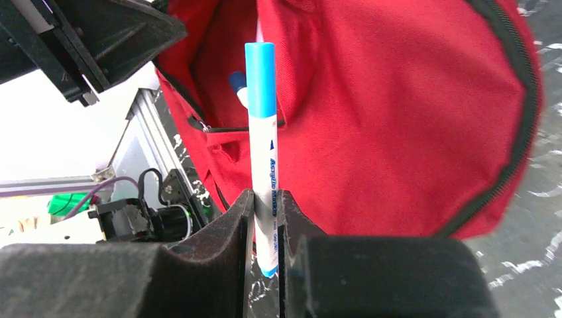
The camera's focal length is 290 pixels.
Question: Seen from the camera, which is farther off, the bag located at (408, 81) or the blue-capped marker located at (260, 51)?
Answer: Between the bag located at (408, 81) and the blue-capped marker located at (260, 51), the greater distance from the camera belongs to the bag.

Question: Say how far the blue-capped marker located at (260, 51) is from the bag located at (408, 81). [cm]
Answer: The real-world distance between the blue-capped marker located at (260, 51) and the bag located at (408, 81) is approximately 12.2 cm.

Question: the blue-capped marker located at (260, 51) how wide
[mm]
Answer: The blue-capped marker located at (260, 51) has a width of 12 mm.

